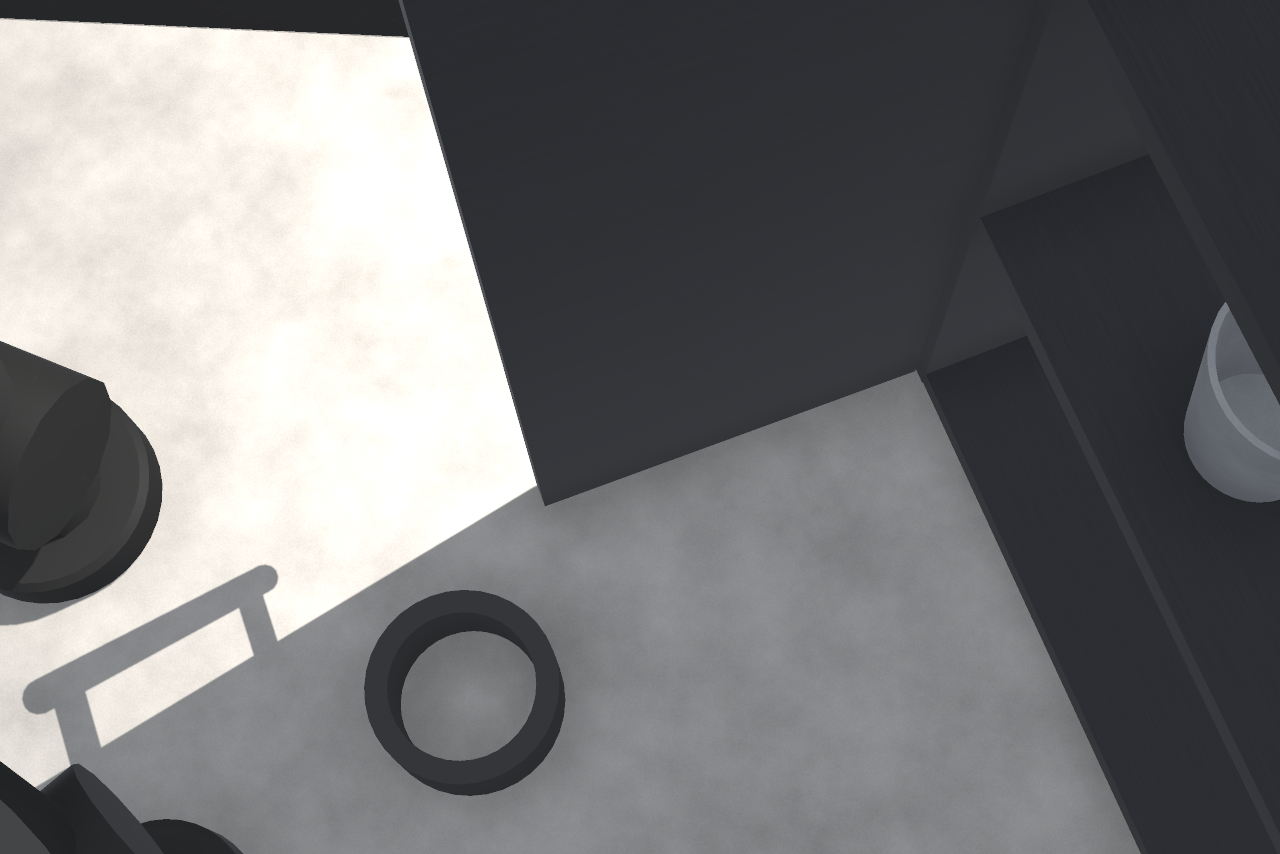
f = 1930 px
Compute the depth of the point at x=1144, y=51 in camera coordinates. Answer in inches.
Roughly 25.3 inches from the viewpoint.

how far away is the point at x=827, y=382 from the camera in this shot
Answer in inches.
Approximately 40.5 inches.

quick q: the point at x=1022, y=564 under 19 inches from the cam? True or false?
false

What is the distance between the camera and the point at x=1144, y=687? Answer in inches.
It's 39.5 inches away.

